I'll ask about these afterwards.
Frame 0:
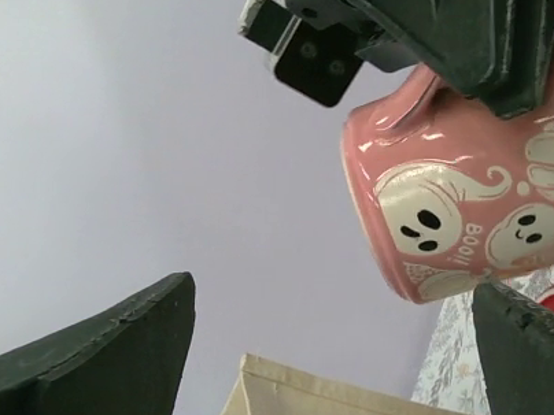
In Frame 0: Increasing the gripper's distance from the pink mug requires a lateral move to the left.
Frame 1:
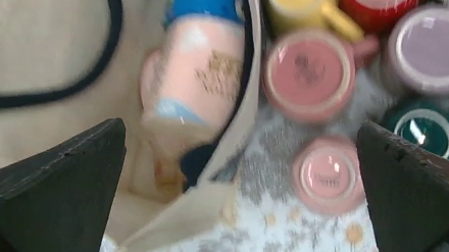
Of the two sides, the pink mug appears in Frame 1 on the right.
